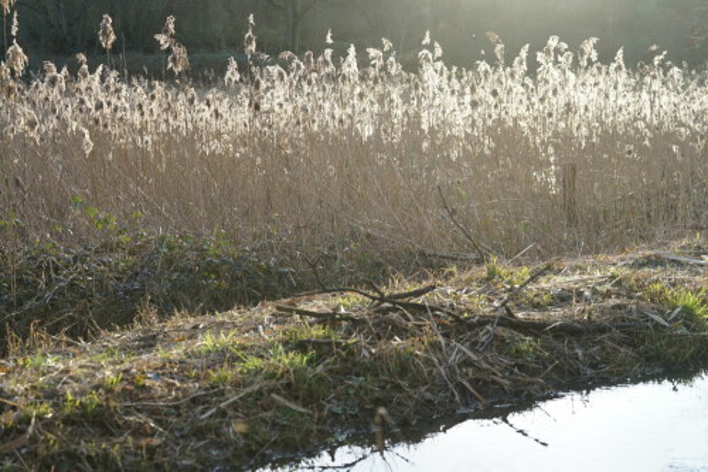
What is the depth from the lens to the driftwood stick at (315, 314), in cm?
355.1
